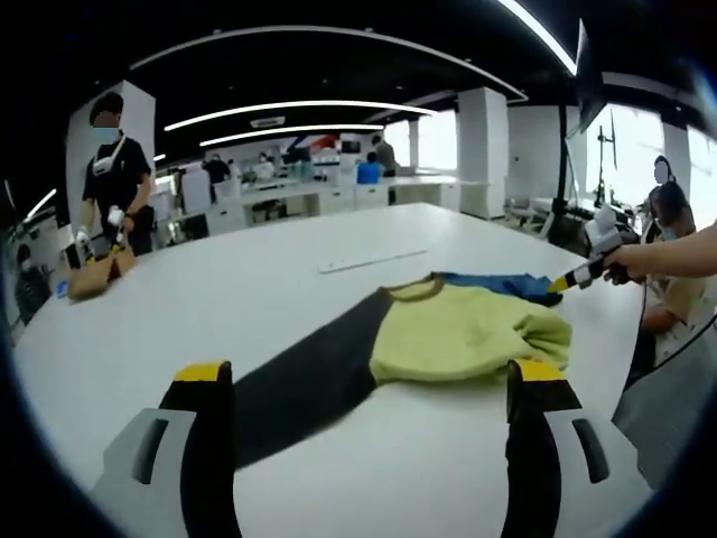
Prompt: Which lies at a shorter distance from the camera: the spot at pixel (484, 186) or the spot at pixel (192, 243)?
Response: the spot at pixel (192, 243)

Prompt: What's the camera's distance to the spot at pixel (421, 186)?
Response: roughly 3.03 m

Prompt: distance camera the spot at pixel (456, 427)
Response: roughly 0.19 m

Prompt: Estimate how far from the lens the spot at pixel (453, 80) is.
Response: roughly 3.02 m

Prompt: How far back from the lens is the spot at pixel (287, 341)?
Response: roughly 0.32 m

